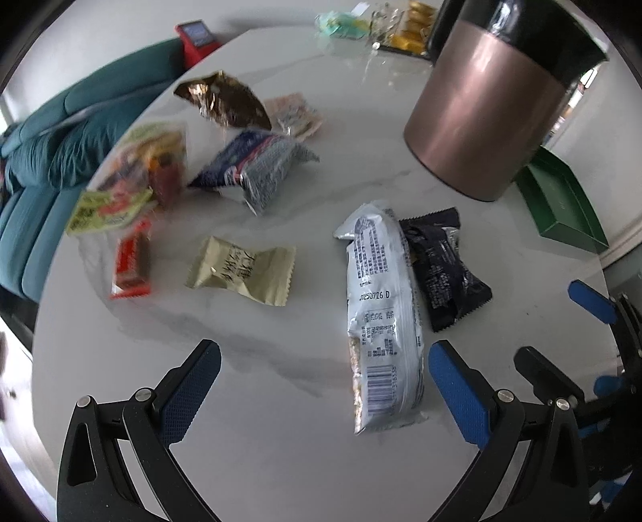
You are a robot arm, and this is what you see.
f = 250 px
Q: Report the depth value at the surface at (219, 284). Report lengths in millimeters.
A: 144
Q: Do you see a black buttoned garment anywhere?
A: no
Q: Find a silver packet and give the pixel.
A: (381, 317)
